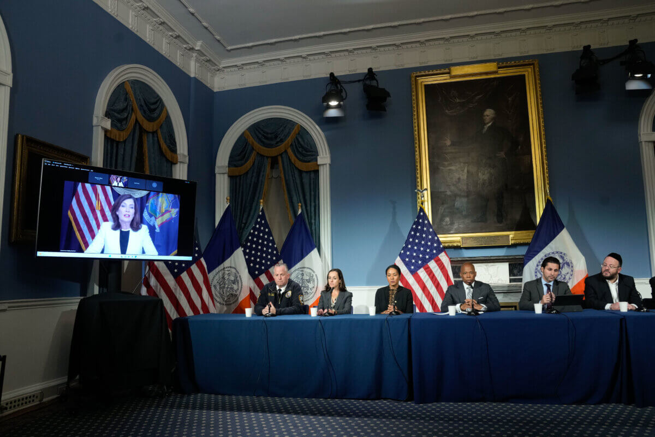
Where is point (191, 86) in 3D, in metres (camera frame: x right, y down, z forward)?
(-2.00, -1.94, 7.21)

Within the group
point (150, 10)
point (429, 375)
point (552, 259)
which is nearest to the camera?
point (429, 375)

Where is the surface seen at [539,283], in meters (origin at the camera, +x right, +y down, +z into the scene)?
(2.20, 0.68, 5.08)

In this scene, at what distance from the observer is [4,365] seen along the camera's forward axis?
340 centimetres

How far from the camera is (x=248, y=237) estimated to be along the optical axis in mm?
6605

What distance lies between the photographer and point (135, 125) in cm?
591

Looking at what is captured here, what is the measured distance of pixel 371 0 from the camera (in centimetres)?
623

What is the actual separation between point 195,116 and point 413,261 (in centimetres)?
382

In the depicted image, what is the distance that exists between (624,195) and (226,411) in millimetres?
5544

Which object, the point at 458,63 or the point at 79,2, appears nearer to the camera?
the point at 79,2

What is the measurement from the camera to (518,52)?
6.84m

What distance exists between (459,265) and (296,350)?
297 cm

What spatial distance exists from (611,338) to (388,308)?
1.83 m

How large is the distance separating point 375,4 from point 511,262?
379 cm

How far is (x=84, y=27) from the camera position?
16.8 ft

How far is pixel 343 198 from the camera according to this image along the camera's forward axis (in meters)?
7.17

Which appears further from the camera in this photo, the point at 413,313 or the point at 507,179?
the point at 507,179

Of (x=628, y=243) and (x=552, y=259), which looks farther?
(x=628, y=243)

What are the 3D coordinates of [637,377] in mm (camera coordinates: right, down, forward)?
(2425, 1241, 3838)

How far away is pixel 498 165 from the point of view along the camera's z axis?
670 centimetres

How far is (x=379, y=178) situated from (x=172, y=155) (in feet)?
9.48

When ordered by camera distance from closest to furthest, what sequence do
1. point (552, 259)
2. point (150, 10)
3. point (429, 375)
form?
1. point (429, 375)
2. point (552, 259)
3. point (150, 10)

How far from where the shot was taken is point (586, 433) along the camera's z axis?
3264 mm
